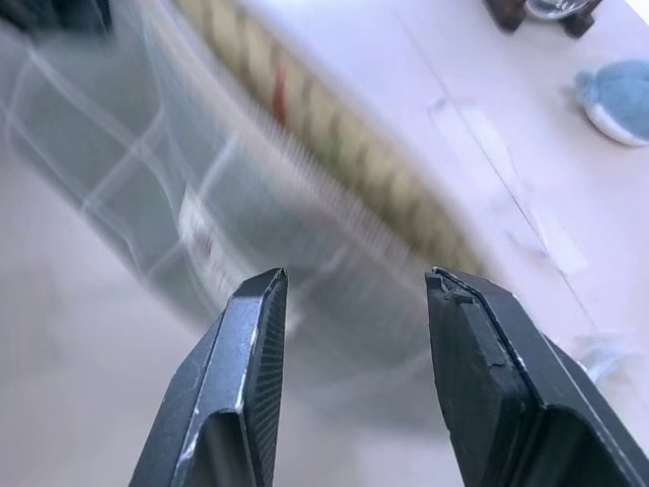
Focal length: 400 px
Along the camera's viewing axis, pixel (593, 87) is 36.9 cm out.
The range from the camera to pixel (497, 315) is 7.1 cm.
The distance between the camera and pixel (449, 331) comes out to 8.0 cm.
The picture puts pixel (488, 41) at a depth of 42.2 cm.
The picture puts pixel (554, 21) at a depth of 47.5 cm.
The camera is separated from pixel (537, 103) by 39.7 cm.
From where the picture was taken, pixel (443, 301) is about 8.4 cm away.
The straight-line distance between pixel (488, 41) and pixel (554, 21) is 12.7 cm.
